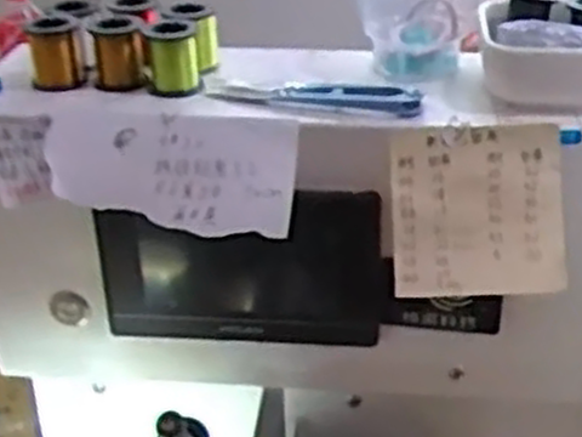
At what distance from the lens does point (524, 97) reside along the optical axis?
44.1 centimetres

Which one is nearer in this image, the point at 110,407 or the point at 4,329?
the point at 4,329

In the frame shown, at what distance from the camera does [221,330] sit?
489 millimetres

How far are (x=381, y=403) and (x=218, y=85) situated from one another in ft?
0.721

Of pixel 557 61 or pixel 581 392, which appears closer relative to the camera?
pixel 557 61

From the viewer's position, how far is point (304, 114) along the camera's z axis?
44.9 cm

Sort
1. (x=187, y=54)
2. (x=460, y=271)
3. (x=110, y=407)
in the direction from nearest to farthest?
(x=460, y=271) → (x=187, y=54) → (x=110, y=407)

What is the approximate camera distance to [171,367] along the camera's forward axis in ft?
1.680

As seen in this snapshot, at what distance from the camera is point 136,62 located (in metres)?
0.482

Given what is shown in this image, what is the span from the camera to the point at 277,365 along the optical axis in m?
0.499

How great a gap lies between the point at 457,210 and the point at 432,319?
0.237ft

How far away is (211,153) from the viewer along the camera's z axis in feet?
1.430

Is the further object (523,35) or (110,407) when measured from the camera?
(110,407)

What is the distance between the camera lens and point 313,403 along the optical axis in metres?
0.561

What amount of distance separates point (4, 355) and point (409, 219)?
0.781 ft

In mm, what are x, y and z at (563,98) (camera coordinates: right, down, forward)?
(128, -56, 437)

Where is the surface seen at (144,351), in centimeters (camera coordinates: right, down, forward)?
(-7.8, 7.1, 50.7)

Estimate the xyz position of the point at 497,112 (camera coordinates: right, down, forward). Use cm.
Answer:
(9.7, -5.0, 44.1)

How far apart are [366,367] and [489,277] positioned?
107 mm

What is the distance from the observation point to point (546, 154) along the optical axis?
42.3 cm

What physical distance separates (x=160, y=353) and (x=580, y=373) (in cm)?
22.1

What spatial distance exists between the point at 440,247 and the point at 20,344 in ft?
0.770

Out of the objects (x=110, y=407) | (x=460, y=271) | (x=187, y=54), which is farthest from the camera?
(x=110, y=407)
